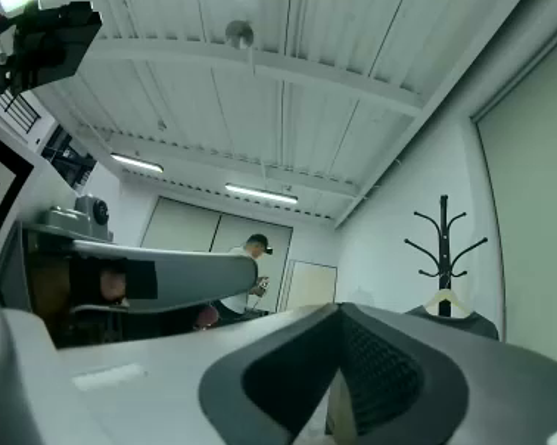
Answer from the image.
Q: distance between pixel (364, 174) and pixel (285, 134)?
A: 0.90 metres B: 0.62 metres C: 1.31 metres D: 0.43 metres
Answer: C
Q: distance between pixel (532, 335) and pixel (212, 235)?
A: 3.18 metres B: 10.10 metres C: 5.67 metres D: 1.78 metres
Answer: C
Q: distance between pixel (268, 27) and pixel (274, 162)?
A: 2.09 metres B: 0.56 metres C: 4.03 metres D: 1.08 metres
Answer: A
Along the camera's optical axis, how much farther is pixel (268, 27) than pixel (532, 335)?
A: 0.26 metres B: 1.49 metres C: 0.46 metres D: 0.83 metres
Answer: D
